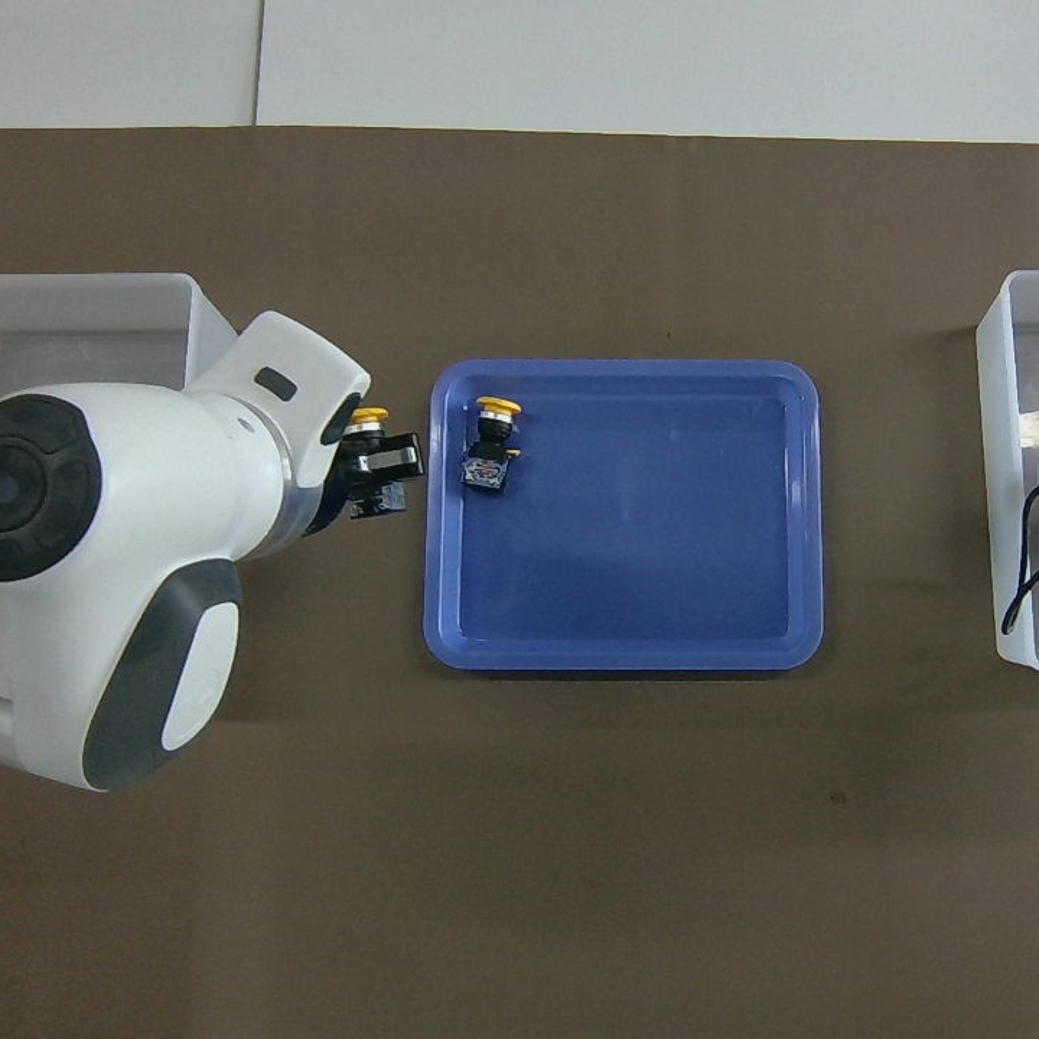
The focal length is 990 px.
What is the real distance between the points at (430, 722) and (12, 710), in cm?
46.4
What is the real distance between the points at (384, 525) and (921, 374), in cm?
50.2
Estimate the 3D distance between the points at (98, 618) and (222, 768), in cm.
49.9
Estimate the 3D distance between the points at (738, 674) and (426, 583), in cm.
28.2
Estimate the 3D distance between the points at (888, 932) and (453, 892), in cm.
37.0
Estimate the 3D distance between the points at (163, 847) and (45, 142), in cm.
65.7
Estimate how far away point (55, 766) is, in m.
0.41
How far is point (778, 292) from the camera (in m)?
0.91
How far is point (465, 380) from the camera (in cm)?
87.1
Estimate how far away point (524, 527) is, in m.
0.88
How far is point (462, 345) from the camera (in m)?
0.90
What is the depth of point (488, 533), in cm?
88.2
